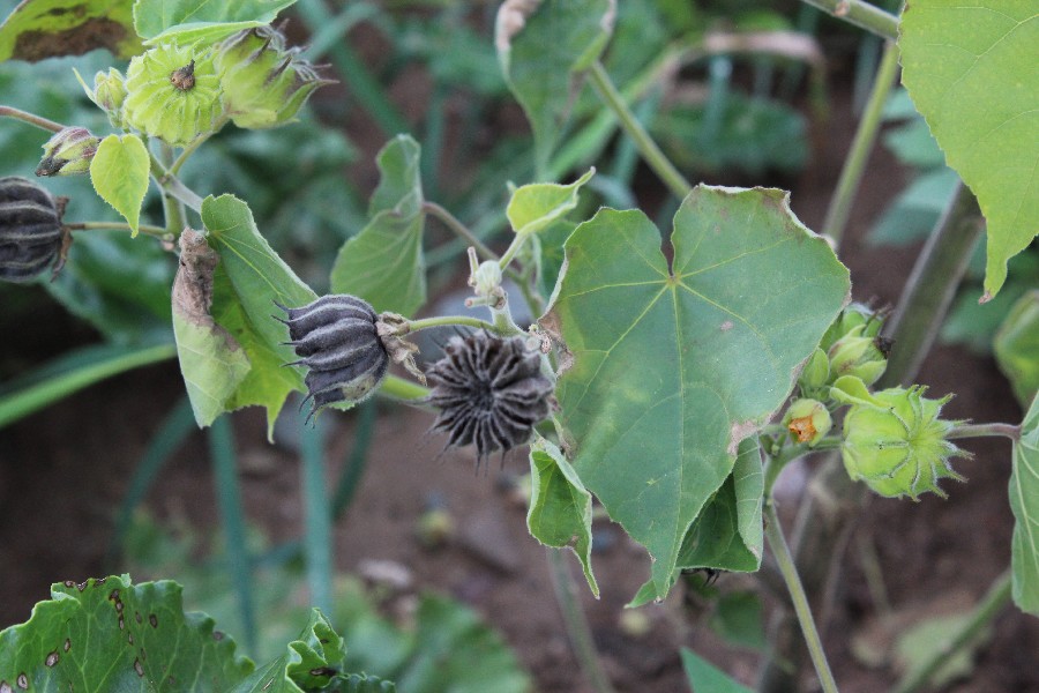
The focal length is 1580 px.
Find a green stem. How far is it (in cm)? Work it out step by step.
Location: (860, 146)
Edge pixels: (832, 238), (895, 46)
Apparent size = sqrt((895 - 832)**2 + (238 - 46)**2) = 202 px
Physical size ~ 4.5 cm
Depth = focal length * physical size / apparent size = 1580 * 4.5 / 202 = 35.2 cm
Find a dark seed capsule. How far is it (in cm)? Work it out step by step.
Location: (488, 393)
Edge pixels: (455, 337), (518, 444)
Apparent size = sqrt((518 - 455)**2 + (444 - 337)**2) = 124 px
Physical size ~ 1.9 cm
Depth = focal length * physical size / apparent size = 1580 * 1.9 / 124 = 24.2 cm
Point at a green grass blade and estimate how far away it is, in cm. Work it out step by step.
Location: (233, 522)
Edge pixels: (219, 418), (252, 649)
Apparent size = sqrt((252 - 219)**2 + (649 - 418)**2) = 233 px
Physical size ~ 6.9 cm
Depth = focal length * physical size / apparent size = 1580 * 6.9 / 233 = 46.8 cm
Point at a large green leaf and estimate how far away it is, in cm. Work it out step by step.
Location: (684, 349)
Edge pixels: (611, 515), (753, 189)
Apparent size = sqrt((753 - 611)**2 + (515 - 189)**2) = 356 px
Physical size ~ 5.6 cm
Depth = focal length * physical size / apparent size = 1580 * 5.6 / 356 = 24.9 cm
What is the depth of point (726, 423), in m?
0.24
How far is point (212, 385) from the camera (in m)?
0.26
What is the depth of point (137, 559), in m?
0.54
